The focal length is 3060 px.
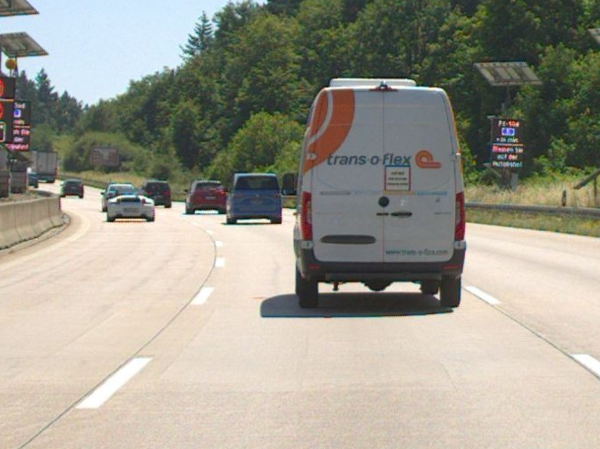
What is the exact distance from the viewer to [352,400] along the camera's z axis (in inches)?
823

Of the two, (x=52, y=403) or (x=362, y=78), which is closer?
(x=52, y=403)

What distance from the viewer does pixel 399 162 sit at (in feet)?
112

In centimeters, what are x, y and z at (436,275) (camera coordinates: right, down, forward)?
(152, 56, 3406)

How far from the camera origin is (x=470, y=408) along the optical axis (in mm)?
20248

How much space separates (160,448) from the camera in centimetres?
1742

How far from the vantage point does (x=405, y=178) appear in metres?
34.1

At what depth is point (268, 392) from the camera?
21.9 meters

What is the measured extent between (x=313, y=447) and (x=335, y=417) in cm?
229

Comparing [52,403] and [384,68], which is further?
[384,68]

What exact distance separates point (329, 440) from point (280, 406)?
2.69 meters

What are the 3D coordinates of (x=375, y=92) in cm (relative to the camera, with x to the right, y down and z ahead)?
(84, -147, 3424)

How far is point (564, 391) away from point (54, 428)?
176 inches

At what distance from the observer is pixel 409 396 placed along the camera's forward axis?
2150 centimetres

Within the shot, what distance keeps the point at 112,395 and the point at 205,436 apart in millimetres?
3456

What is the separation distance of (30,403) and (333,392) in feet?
7.56

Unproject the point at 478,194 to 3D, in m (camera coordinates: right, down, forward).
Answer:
(2.00, -0.34, 34.16)

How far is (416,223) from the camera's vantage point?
112 feet

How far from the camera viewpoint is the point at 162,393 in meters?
21.8

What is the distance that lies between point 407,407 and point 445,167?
44.7ft
